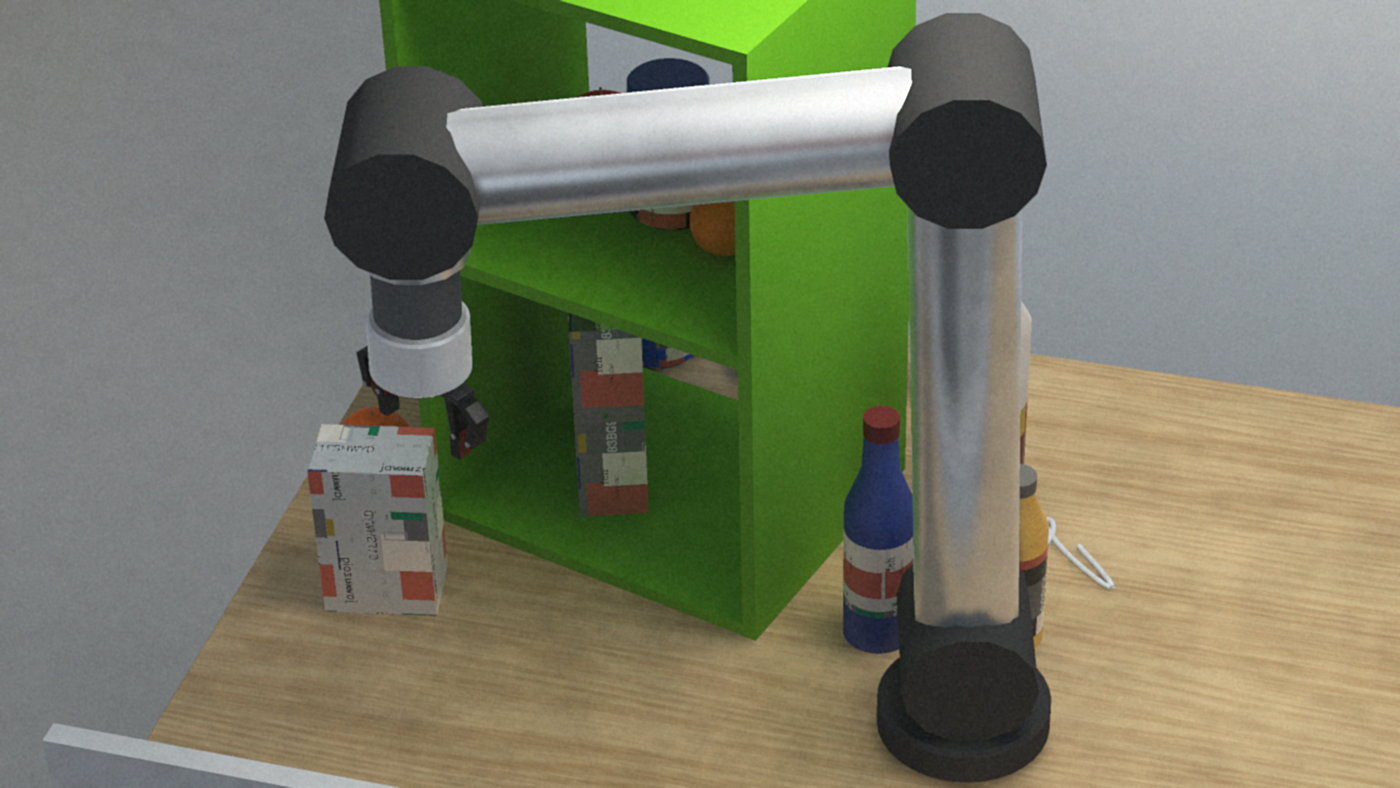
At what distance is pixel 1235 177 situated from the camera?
313.8cm

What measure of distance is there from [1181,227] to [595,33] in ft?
2.15

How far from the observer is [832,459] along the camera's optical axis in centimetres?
261.8

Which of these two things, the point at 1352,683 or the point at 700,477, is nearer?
the point at 1352,683

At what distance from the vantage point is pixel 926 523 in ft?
7.67

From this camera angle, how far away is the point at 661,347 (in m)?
2.88

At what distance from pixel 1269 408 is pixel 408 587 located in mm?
829

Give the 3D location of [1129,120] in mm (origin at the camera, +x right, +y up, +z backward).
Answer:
(443, 282, -3132)

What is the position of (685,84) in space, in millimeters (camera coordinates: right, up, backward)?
(-12, 255, -2502)

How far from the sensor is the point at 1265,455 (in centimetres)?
277.9

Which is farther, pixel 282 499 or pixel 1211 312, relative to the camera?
pixel 282 499

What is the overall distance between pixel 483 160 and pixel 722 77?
112.8 cm

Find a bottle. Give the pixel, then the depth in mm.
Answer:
(876, 537), 2498 mm

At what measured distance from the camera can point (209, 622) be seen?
384.2cm

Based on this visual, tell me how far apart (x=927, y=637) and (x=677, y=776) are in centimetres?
24.2

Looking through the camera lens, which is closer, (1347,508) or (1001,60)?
(1001,60)

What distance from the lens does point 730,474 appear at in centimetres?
275.3

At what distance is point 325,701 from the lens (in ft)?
8.35
